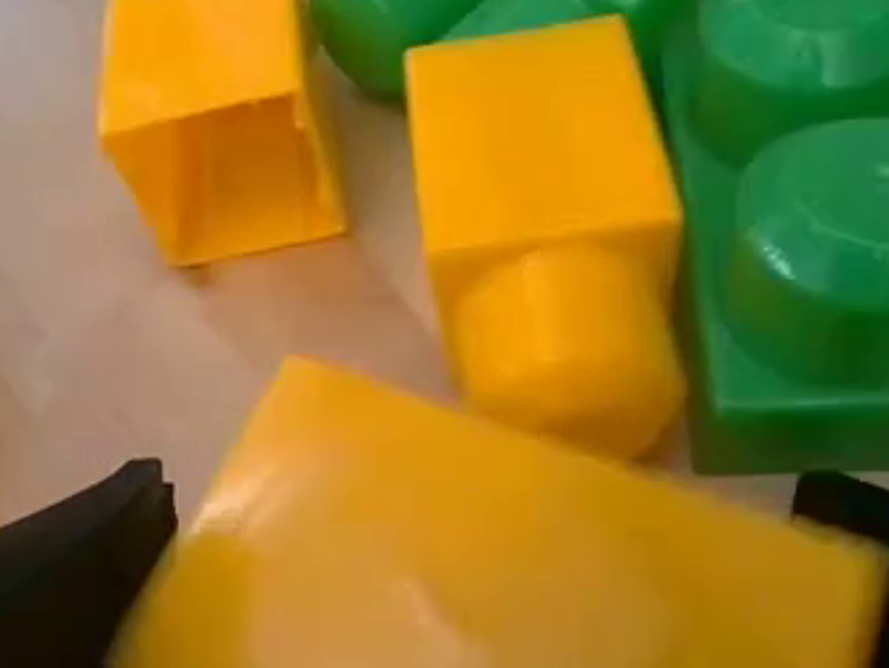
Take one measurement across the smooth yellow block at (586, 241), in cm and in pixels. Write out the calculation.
Actual span ~ 2.9 cm
Opposite edges: (430, 267), (680, 226)
Span in the image = sqrt((680 - 430)**2 + (267 - 226)**2) = 253 px
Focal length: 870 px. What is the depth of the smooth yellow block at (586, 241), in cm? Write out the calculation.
Depth = focal length * actual span / span in the image = 870 * 2.9 / 253 = 10.0 cm
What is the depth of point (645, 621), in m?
0.073
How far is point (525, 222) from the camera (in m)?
0.100
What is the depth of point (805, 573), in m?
0.073
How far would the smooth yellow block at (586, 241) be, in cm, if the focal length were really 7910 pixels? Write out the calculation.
Depth = focal length * actual span / span in the image = 7910 * 2.9 / 253 = 90.7 cm
